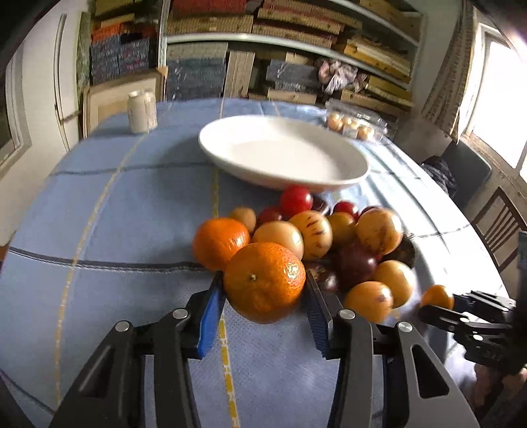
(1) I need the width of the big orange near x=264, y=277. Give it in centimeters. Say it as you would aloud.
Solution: Four centimetres
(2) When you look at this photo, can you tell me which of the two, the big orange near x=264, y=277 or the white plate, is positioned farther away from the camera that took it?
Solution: The white plate
